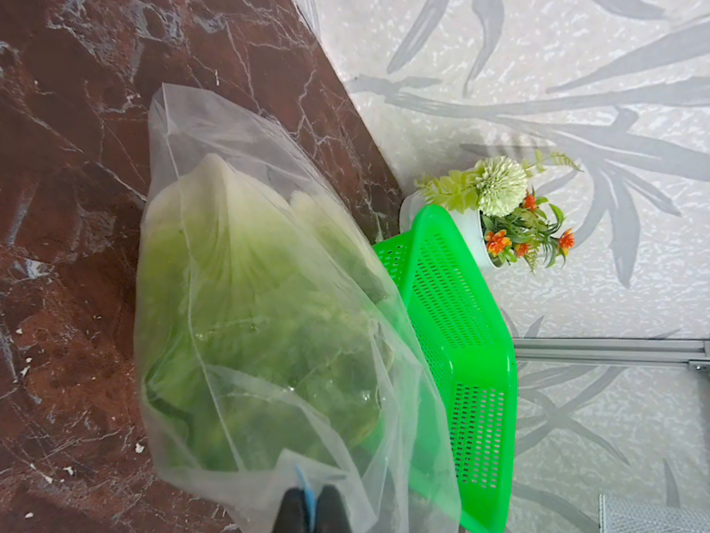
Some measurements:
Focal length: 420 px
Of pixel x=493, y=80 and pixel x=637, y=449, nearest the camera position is pixel x=493, y=80.
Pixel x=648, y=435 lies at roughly 29.2 inches from the camera.
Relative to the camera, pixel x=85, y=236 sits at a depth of 9.7 inches.
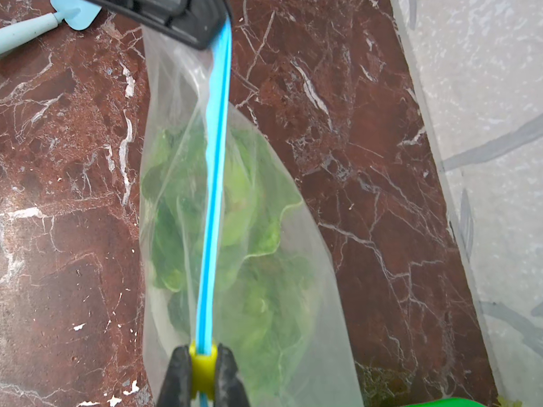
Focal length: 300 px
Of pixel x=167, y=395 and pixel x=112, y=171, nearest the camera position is pixel x=167, y=395.
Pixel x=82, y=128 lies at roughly 13.7 inches from the camera.
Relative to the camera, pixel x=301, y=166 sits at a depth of 17.9 inches.
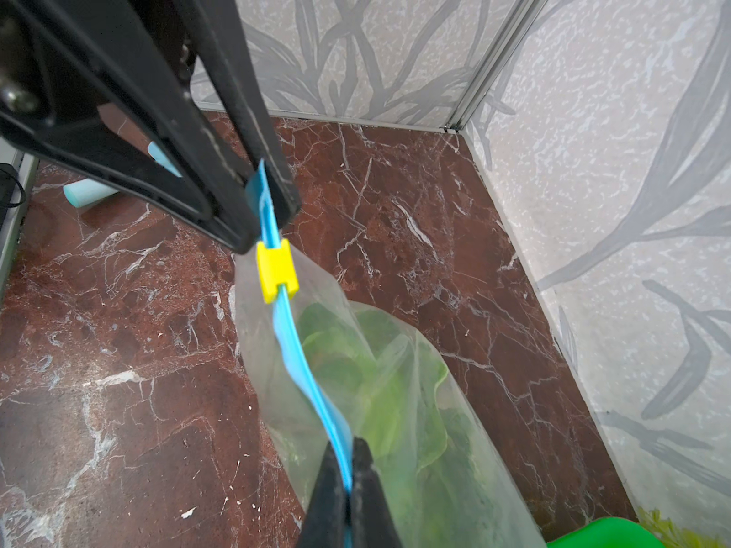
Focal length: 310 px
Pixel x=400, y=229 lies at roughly 19.9 inches from the camera.
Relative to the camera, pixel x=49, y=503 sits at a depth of 9.6 inches.
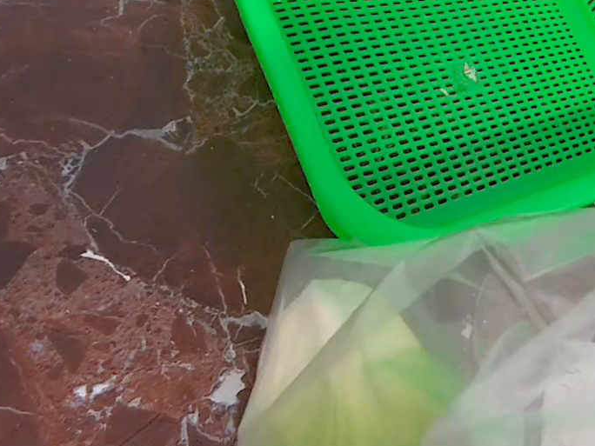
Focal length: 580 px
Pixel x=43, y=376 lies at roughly 12.6 inches from the camera.
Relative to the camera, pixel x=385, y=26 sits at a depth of 17.5 inches.
